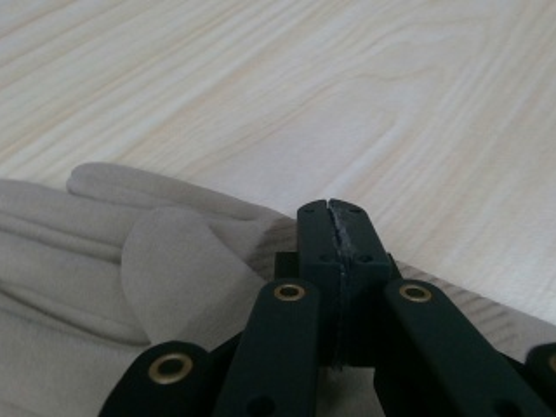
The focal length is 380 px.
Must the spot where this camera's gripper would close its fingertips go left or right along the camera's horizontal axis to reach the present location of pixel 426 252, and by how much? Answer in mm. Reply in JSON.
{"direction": "right", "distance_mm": 32}

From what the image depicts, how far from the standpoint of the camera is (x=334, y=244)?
0.08m

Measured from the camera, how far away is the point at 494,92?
0.466ft

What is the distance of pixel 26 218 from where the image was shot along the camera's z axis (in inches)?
4.09

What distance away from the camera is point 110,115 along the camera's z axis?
141 millimetres

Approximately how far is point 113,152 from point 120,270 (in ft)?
0.18

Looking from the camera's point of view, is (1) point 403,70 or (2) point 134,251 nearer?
(2) point 134,251

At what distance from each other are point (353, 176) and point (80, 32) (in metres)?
0.13

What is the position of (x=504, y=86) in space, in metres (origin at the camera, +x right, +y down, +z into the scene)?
(0.089, -0.048, 0.143)

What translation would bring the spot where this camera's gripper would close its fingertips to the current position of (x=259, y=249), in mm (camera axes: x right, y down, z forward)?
(-20, 3, -13)

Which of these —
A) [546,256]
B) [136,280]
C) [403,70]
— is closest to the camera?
[136,280]

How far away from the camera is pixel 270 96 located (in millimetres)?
143

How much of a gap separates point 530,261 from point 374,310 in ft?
0.24

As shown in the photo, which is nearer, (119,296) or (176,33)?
(119,296)

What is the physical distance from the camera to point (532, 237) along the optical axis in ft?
0.39

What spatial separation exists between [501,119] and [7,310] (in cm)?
16.7

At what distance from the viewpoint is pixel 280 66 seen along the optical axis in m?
0.15

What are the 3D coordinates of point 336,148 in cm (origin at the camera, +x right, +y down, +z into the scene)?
(2.1, -2.1, 13.3)

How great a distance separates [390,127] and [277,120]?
0.136 ft

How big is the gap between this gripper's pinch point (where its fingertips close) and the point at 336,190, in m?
0.02

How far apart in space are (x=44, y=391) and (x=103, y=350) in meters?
0.01

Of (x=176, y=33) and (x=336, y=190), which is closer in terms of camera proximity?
(x=336, y=190)

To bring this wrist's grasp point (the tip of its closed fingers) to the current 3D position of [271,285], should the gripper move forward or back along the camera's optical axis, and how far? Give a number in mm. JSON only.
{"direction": "back", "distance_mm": 39}

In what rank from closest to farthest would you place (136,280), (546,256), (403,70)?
(136,280) < (546,256) < (403,70)

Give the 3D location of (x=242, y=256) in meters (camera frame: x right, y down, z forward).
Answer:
(-0.009, 0.013, 0.099)

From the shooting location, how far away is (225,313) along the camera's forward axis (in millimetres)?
92

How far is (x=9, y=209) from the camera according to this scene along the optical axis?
0.342 ft
